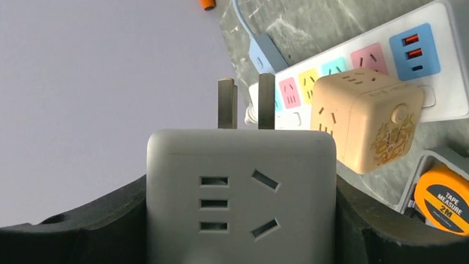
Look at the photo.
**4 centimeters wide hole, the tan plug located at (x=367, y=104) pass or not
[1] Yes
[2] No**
[2]

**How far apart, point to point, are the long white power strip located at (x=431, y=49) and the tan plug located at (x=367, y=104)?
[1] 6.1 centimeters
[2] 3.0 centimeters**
[1]

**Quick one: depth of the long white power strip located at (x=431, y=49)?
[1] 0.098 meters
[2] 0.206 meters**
[2]

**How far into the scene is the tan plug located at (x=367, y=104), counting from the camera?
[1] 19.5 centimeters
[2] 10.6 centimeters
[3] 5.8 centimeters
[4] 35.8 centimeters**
[1]

